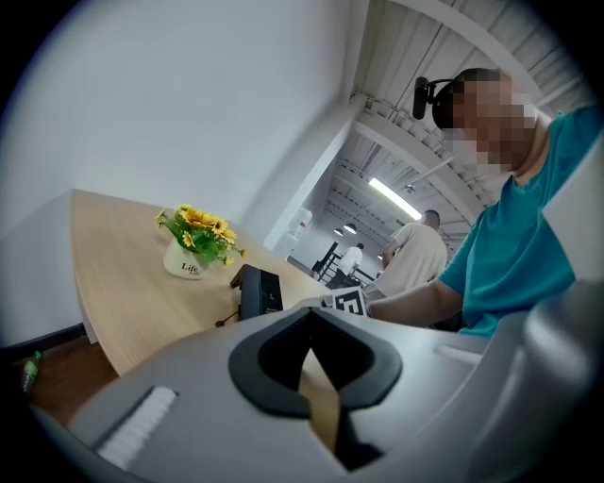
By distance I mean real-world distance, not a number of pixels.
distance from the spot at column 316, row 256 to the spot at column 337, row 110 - 364 centimeters.
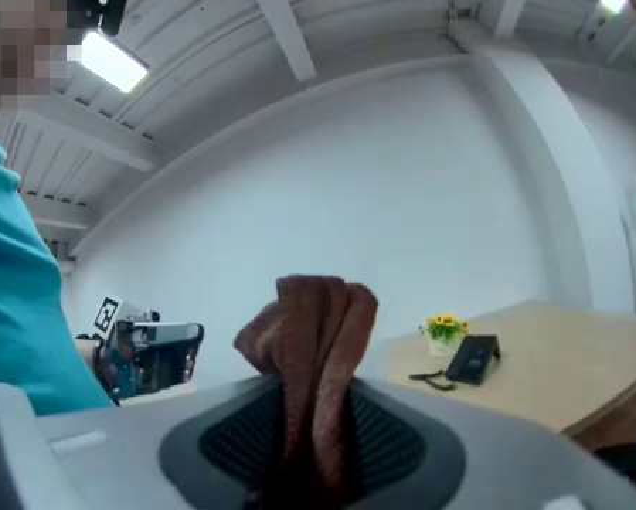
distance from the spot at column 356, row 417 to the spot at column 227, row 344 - 174 centimeters.
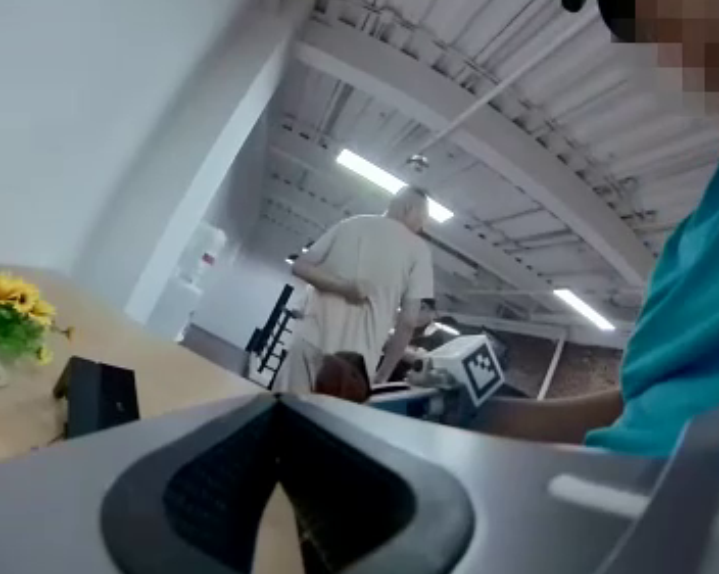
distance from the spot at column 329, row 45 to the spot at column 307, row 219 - 288 centimeters.
